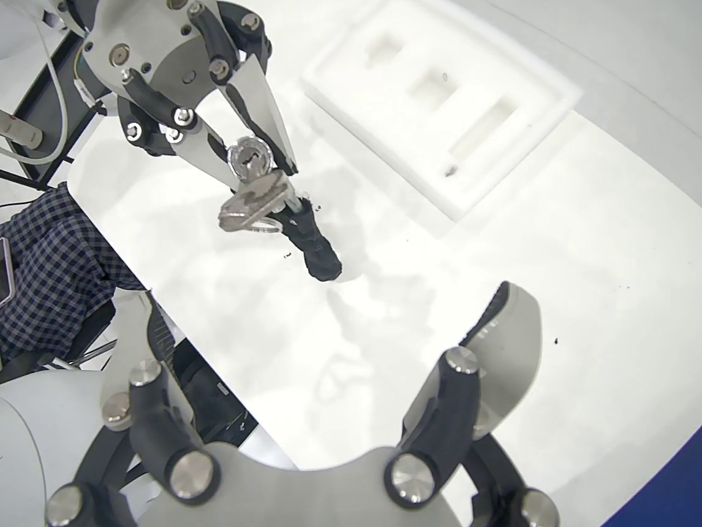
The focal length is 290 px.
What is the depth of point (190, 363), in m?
0.84
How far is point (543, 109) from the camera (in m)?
0.33
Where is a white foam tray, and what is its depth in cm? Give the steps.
Location: (443, 97)
Edges: (380, 156), (492, 27)
Apparent span = √((492 - 380)² + (156 - 27)²) = 171 px
True span ≈ 21.9 cm
Distance from the camera = focal length · true span / apparent span = 290 · 21.9 / 171 = 37.1 cm
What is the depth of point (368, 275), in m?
0.41
